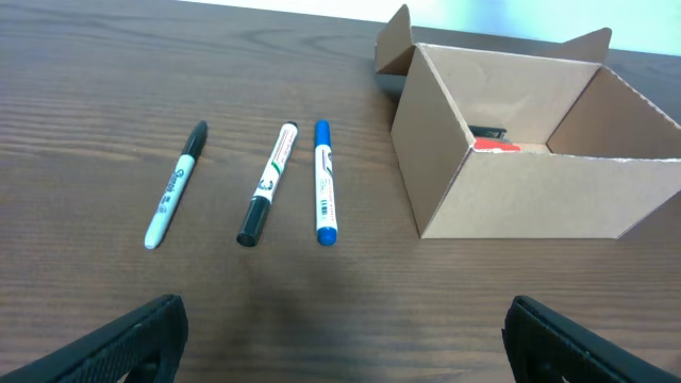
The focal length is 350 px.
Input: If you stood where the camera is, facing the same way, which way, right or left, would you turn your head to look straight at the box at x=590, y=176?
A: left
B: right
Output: B
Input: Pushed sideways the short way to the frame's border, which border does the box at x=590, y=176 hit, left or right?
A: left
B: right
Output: B
